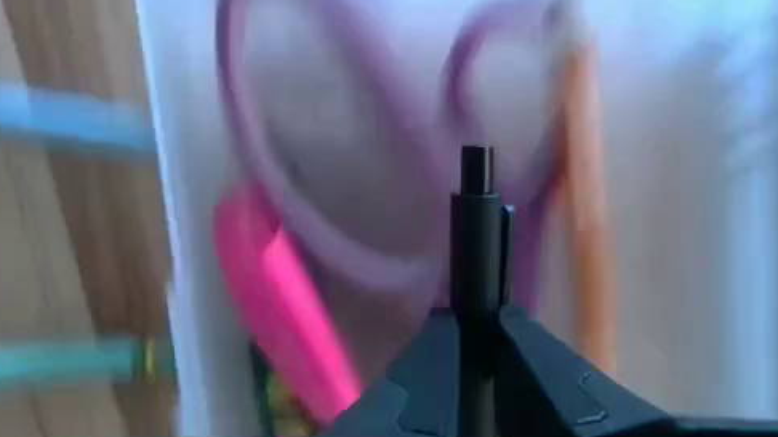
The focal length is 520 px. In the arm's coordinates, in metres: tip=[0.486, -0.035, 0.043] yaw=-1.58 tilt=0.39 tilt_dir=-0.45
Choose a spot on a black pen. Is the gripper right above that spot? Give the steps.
Black pen: pixel (477, 223)
Spot straight below the gripper: (430, 304)
Error right in the picture ≈ -0.001 m
Error up in the picture ≈ 0.022 m
Picture right, in the arm's axes = (cos(yaw), sin(yaw)) = (cos(-1.58), sin(-1.58)) = (-0.009, -1.000)
Picture up, in the arm's axes = (-sin(yaw), cos(yaw)) = (1.000, -0.009)
Move = error right × picture right + error up × picture up = -0.001 × (-0.009, -1.000) + 0.022 × (1.000, -0.009) = (0.022, 0.001) m
New position = tip + move = (0.486, -0.035) + (0.022, 0.001) = (0.508, -0.034) m
Distance to move = √(0.022² + 0.001²) = 0.022 m
Lined up (within 0.02 m)? 0.022 ≥ 0.02, so no
